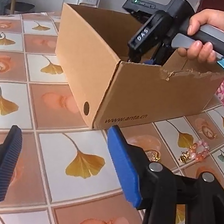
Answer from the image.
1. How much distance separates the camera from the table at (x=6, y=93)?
about 245 mm
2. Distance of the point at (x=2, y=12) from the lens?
about 1317 mm
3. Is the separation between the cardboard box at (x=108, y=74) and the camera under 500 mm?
yes
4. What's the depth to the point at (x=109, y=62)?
about 203 mm
